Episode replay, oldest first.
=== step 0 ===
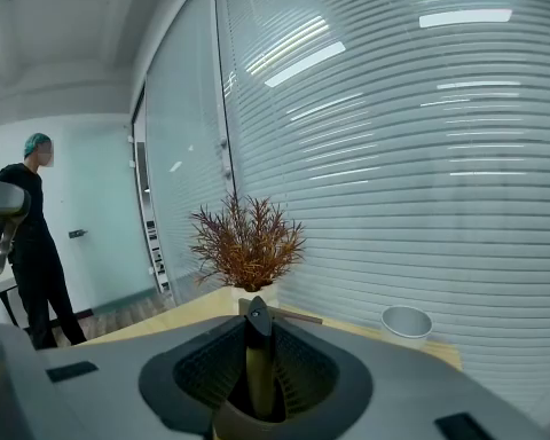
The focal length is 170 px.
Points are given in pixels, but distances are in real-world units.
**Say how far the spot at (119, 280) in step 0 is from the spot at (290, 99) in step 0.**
2720 millimeters.

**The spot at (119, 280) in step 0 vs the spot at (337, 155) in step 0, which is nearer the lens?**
The spot at (337, 155) in step 0.

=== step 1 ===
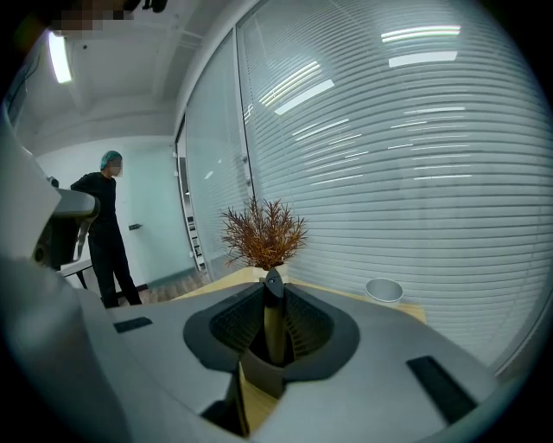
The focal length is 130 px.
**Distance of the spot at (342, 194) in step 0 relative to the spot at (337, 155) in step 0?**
77 millimeters.

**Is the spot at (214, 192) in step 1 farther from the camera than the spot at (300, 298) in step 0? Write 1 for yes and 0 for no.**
1

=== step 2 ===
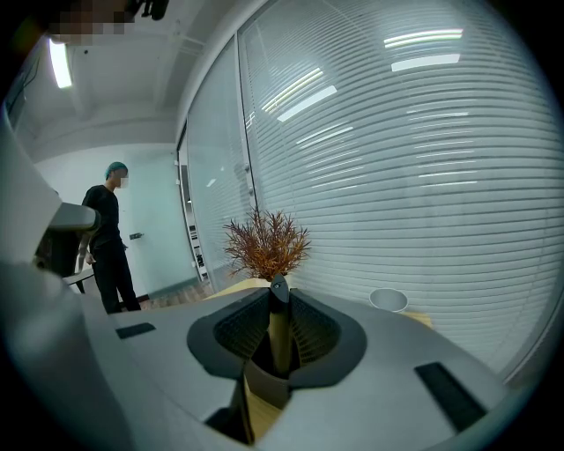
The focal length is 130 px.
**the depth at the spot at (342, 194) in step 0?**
333 millimeters.

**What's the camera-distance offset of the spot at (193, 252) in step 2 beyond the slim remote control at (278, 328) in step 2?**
2010 millimeters.

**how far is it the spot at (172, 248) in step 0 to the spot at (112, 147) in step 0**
1919 millimeters.

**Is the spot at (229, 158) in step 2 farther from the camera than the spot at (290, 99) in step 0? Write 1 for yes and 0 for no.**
1

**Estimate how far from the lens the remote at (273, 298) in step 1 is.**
96 millimeters.

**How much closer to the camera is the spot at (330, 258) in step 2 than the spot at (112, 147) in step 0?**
1260 millimeters.

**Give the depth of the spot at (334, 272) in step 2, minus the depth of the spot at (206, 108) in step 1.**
-358 millimeters.

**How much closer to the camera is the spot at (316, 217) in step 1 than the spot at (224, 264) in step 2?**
531 millimeters.

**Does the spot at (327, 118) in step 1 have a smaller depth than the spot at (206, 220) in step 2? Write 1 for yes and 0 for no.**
1

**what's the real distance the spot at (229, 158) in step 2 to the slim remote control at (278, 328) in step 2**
713 millimeters.

